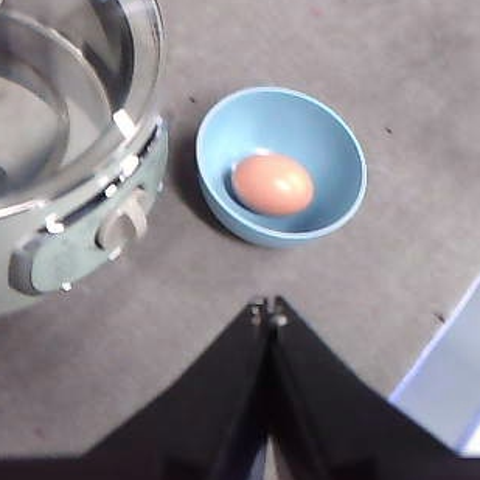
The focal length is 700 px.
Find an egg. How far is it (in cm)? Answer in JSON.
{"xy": [272, 184], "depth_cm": 50.4}
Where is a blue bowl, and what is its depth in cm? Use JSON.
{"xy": [264, 118], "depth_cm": 52.4}
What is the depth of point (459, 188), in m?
0.578
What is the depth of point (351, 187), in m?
0.500
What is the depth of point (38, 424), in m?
0.416
